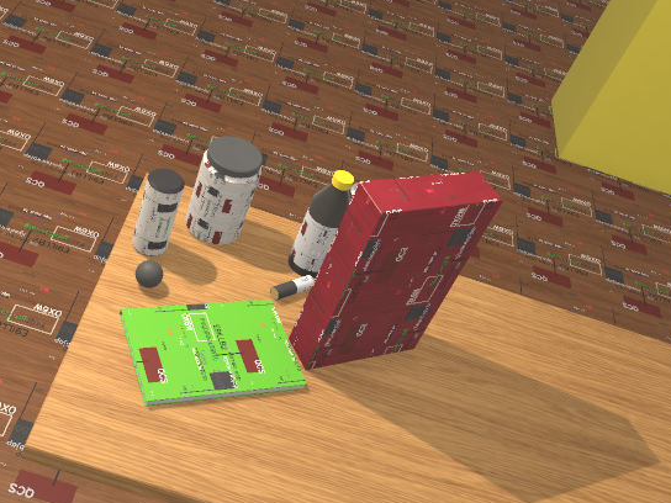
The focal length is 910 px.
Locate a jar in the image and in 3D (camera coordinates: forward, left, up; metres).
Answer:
(223, 190), at (1.318, 0.162, 0.089)

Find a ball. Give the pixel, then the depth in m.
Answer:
[148, 274], 1.261 m

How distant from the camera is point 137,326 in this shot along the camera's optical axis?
1218mm

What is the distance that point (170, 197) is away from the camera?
125.6cm

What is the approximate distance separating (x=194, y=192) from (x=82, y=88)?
1.52 meters

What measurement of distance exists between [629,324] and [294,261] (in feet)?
5.39

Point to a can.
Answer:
(158,211)

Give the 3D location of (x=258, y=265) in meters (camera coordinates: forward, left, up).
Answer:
(1.396, 0.119, -0.022)

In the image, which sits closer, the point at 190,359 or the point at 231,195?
the point at 190,359

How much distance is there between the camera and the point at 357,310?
1.22 meters

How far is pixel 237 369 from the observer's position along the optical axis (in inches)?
48.13

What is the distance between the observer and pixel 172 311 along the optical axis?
125.7 centimetres

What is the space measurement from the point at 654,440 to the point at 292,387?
0.56m

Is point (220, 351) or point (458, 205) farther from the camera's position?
point (220, 351)

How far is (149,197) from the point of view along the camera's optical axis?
126.0 centimetres

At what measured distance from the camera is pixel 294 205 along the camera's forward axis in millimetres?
2648

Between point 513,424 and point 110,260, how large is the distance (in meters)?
0.63

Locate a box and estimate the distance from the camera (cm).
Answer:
[391, 265], 117.6 cm

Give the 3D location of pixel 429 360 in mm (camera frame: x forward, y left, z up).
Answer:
(1372, -139, -162)

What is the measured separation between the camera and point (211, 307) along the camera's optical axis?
128.7 centimetres
